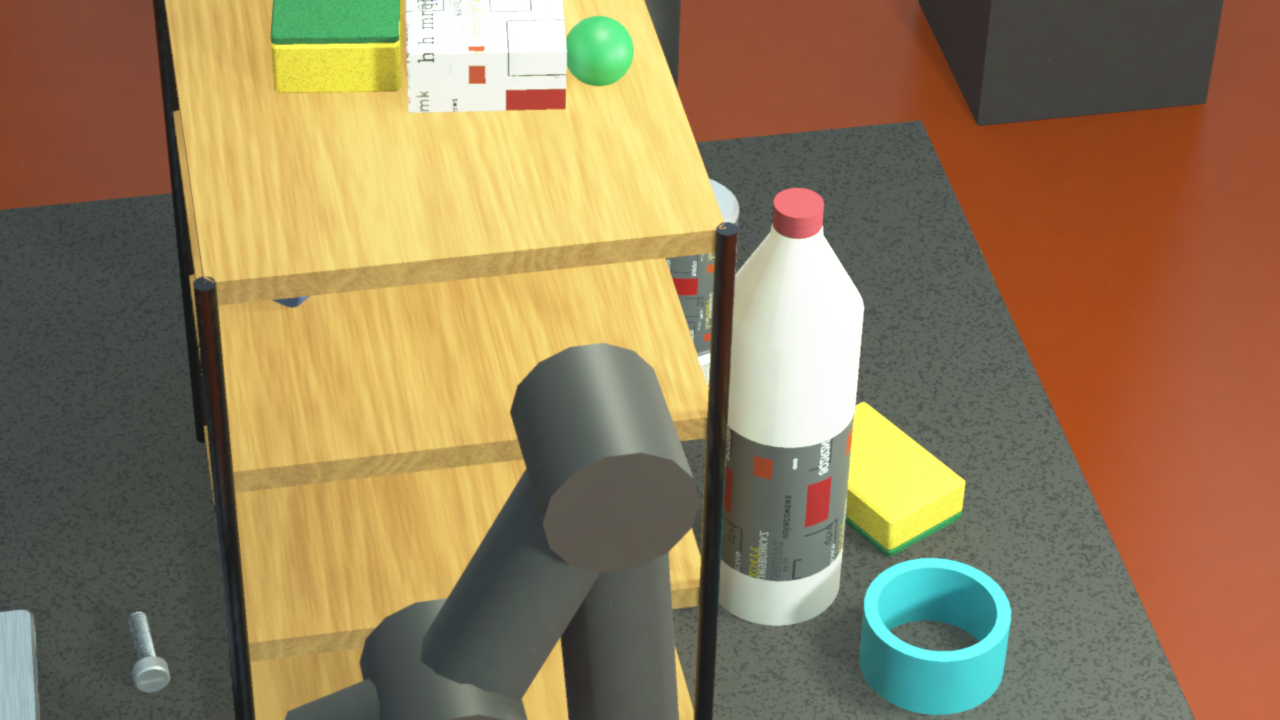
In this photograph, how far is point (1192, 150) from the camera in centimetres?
351.1

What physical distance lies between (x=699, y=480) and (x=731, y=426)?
0.200 meters

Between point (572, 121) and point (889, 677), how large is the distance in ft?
1.455

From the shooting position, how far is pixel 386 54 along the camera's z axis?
166.6 cm

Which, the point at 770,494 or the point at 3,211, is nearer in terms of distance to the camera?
the point at 770,494

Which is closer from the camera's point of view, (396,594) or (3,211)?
(396,594)

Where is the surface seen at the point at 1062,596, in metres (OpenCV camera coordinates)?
(0.279, 0.156, 1.973)

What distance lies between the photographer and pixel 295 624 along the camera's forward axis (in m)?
1.731

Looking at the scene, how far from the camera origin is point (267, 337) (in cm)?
172.3

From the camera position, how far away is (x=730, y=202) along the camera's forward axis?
2.058m

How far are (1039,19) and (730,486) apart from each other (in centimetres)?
168.3

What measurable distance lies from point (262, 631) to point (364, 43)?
13.60 inches

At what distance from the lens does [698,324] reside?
81.89 inches

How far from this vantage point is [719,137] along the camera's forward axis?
351.2cm

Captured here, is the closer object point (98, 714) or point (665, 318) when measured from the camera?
point (665, 318)

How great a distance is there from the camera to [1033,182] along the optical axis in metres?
3.455

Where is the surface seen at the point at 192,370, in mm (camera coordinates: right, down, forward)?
(-305, 7, 2032)
